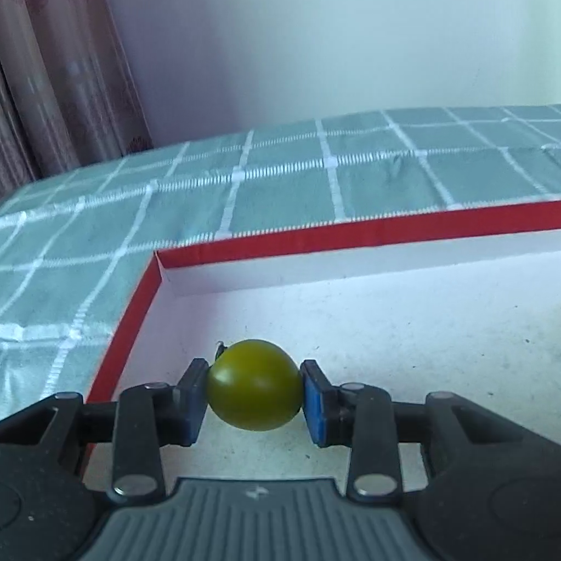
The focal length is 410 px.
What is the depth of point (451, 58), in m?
0.839
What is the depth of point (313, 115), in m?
1.056
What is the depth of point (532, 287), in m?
0.198
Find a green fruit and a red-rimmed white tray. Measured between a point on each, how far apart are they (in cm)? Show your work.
Green fruit: at (254, 383), depth ≈ 13.0 cm
Red-rimmed white tray: at (473, 304), depth ≈ 20.0 cm
Difference across the image ≈ 12.0 cm
Depth difference = 20.0 - 13.0 = 7.0 cm
Straight-line distance = √(difference across the image² + depth difference²) = √(12.0² + 7.0²) = 13.9 cm
